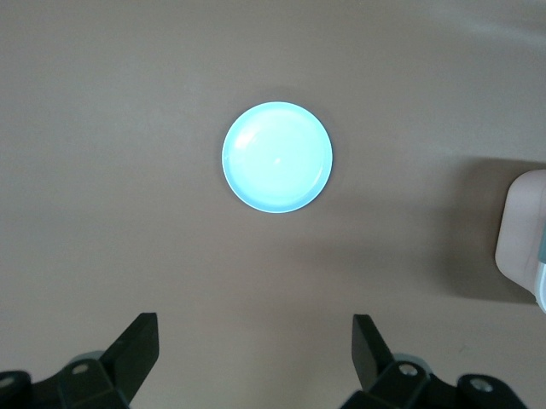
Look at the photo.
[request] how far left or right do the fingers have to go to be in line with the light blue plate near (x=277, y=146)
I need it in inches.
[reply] right by 0.5 inches
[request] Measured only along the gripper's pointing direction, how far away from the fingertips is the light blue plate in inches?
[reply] 16.3 inches
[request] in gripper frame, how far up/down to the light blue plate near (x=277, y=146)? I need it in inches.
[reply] up by 5.2 inches
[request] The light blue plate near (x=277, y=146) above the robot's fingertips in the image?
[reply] yes
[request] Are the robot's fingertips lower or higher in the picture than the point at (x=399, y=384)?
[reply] higher
